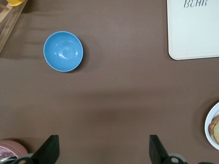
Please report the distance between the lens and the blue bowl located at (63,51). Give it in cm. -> 56.0 cm
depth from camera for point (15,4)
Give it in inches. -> 19.3 in
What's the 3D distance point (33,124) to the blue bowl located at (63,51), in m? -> 0.318 m
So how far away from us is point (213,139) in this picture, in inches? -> 21.9 in
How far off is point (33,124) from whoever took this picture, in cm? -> 61.7 cm
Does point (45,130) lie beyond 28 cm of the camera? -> Yes
